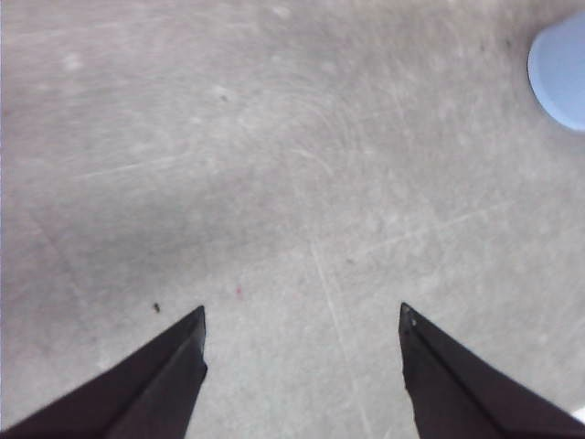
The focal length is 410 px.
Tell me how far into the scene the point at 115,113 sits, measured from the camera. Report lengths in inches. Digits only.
9.0
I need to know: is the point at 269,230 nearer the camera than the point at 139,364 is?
No
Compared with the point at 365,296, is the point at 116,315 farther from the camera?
No
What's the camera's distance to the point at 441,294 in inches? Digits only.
10.6
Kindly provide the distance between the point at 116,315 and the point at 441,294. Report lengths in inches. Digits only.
7.6
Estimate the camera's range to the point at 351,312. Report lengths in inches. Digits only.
9.9
